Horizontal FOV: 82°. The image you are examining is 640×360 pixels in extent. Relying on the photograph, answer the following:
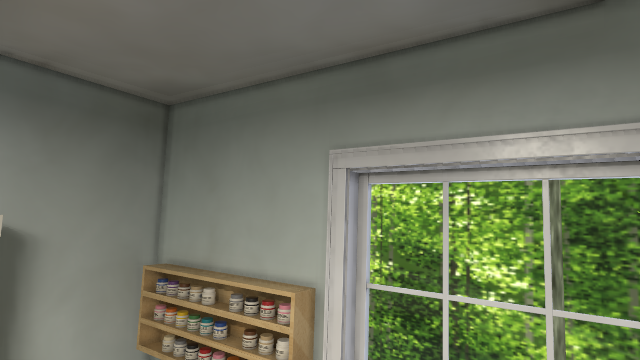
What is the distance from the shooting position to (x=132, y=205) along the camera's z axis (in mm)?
1765

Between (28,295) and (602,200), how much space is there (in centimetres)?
547.3

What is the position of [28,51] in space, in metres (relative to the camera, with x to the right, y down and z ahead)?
(-1.060, -0.467, 1.337)

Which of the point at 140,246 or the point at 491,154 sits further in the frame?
the point at 140,246

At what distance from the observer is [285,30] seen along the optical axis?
3.680 ft

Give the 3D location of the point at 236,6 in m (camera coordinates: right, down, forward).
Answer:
(-0.228, -0.473, 1.002)

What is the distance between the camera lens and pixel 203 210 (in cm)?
169.9

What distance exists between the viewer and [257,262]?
1478 mm

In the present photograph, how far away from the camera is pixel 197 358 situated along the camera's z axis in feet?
5.039

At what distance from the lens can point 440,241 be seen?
17.994 ft

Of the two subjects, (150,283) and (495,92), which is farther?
(150,283)

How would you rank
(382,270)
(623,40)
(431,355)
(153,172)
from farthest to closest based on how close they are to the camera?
1. (382,270)
2. (431,355)
3. (153,172)
4. (623,40)

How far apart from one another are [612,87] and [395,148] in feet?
1.835

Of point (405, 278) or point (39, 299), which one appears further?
point (405, 278)

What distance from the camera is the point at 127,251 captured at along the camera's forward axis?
1.739m

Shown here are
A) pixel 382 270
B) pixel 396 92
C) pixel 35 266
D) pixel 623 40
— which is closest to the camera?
pixel 623 40

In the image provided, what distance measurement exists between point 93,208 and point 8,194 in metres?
0.305

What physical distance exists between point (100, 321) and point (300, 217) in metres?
1.054

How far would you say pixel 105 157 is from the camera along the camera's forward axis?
1669 millimetres

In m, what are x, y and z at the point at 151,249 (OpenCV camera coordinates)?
(-0.843, 0.348, 1.838)

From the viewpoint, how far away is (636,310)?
164.51 inches

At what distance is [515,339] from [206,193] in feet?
15.839
